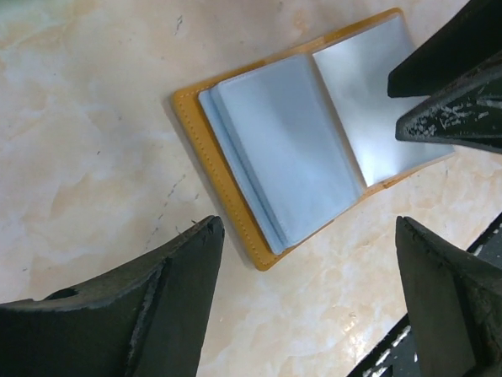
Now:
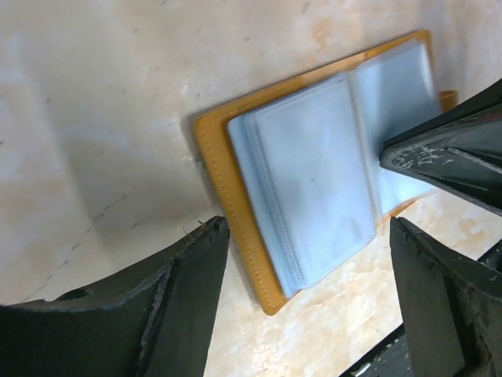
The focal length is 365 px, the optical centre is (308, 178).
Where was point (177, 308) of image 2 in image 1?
on the gripper
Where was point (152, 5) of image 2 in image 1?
[168, 37]
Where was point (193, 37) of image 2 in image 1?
[201, 51]
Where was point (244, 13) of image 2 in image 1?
[234, 23]
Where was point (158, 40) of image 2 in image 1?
[178, 60]
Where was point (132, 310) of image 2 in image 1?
on the gripper
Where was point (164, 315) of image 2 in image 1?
on the gripper
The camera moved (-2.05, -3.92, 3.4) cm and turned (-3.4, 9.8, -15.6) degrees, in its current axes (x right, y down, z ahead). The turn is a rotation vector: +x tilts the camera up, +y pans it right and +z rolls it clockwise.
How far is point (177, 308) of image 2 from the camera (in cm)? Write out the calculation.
In image 1: it moves with the camera, so can't triangulate
Depth ~ 9.3 cm
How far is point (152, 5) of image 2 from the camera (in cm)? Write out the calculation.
In image 1: (168, 37)
Lens distortion: small
Without the rotation = (168, 37) rotated by (3.4, -9.8, 15.6) degrees = (139, -46)
Parallax in y = -46 - 5 = -51 px
Pixels from centre = -46 - 178 = -224 px
Depth = (focal length * move down - pixels from centre * move ahead) / parallax = (365 * (-3.92) - (-224) * 3.4) / (-51) = (-1430.8 - (-761.6)) / (-51) = -669.2 / (-51) = 13.1 cm
